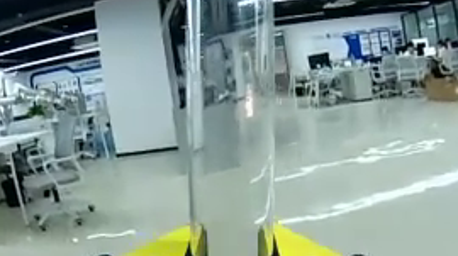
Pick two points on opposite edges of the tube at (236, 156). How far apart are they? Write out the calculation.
True span ≈ 2.1 cm
Opposite edges: (190, 156), (272, 156)
Apparent span = 272 - 190 = 82 px
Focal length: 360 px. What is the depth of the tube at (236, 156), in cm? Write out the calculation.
Depth = focal length * true span / apparent span = 360 * 2.1 / 82 = 9.2 cm
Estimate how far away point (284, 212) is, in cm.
252.7
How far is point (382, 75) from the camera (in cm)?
603.7
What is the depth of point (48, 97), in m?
4.29
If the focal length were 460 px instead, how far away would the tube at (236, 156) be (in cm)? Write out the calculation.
Depth = focal length * true span / apparent span = 460 * 2.1 / 82 = 11.8 cm
